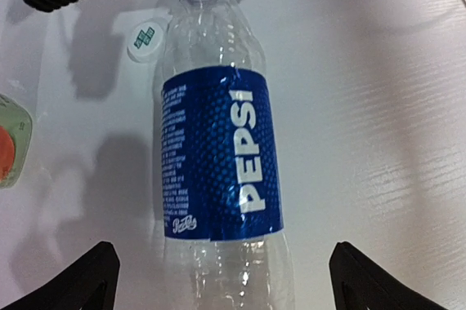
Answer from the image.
Query: In a camera coordinate system whose z axis points into the scene, would the bottle at (221, 238) sit at a higher z than the white cap at (145, 40)? Answer in JSON.
Result: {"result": "no"}
Query: Which side of the white cap at (145, 40) would I tap, left or right as seen in the image, to move it closer to the bottle at (221, 238)? Answer in JSON.
Result: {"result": "left"}
Query: A hand reaching in from which edge of the photo is more likely to knock the white cap at (145, 40), left or right? Answer in JSON.
Result: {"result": "left"}
Query: If the camera were focused on the bottle at (221, 238), would switching to the white cap at (145, 40) mean focusing farther away? Answer in JSON.
Result: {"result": "yes"}
